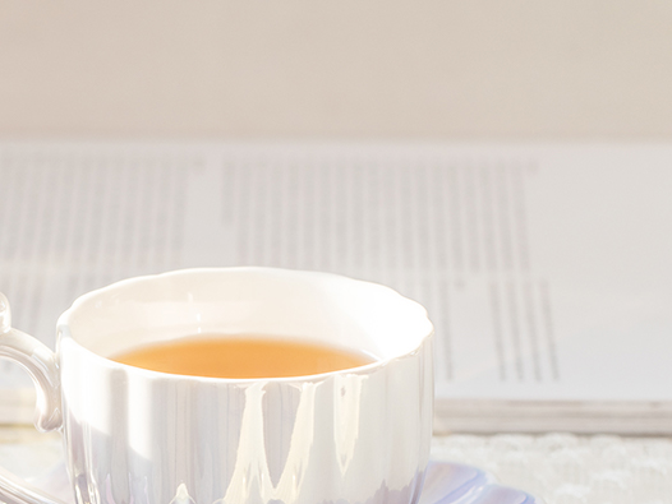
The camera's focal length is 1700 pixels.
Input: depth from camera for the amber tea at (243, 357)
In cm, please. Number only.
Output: 41.3
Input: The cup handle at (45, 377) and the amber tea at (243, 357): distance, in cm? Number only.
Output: 5.0
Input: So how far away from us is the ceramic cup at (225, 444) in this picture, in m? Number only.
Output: 0.357
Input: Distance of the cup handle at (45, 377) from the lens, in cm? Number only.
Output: 39.7
